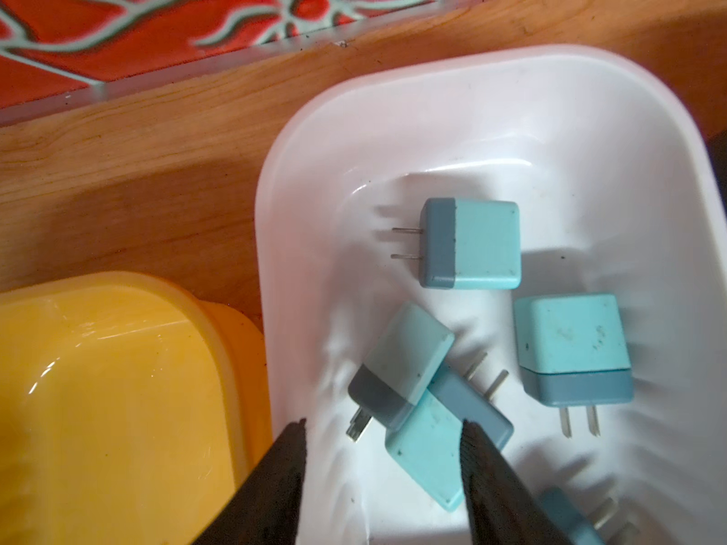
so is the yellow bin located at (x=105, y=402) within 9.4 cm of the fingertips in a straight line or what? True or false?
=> False
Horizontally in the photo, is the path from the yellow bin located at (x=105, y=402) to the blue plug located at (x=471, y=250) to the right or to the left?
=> Right
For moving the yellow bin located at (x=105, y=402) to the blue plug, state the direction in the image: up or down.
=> Up
